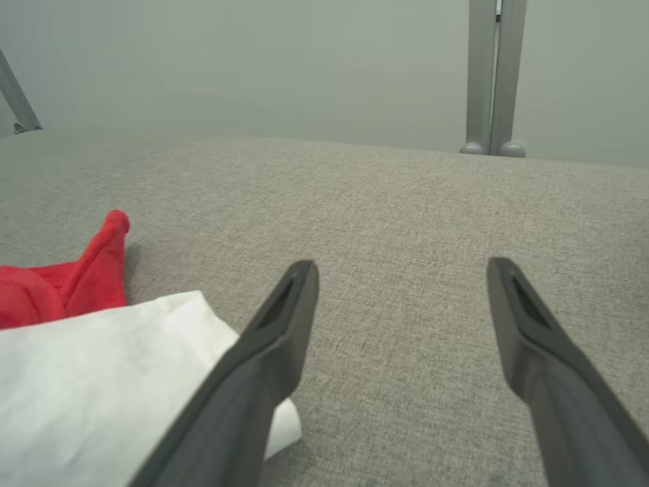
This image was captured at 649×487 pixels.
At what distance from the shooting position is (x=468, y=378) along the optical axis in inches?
6.66

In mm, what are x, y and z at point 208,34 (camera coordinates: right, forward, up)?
(-178, 693, 328)

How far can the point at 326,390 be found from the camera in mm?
177

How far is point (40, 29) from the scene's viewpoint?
2.691 ft

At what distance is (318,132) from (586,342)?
60.7cm

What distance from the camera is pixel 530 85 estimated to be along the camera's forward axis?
1.789 ft

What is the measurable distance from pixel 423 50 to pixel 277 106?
26.1 cm

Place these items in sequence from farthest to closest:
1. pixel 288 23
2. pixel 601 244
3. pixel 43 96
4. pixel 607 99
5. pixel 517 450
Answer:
1. pixel 43 96
2. pixel 288 23
3. pixel 607 99
4. pixel 601 244
5. pixel 517 450

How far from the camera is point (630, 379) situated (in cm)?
15.6

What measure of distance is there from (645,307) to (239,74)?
676mm

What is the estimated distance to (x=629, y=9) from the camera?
0.446m

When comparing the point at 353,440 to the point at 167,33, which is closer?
the point at 353,440

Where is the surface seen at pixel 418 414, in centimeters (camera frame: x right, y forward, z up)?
(3.6, 16.2, -6.6)

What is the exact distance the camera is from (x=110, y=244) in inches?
9.48

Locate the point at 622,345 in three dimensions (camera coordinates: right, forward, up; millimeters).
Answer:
(129, 169, -45)

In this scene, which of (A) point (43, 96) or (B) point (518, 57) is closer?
(B) point (518, 57)

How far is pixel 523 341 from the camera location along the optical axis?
0.258 ft

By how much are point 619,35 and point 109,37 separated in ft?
2.586

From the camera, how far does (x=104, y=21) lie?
756 millimetres

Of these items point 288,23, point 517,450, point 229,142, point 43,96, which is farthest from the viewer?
point 43,96

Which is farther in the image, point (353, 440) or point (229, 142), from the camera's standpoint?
point (229, 142)

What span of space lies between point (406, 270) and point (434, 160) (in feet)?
0.506
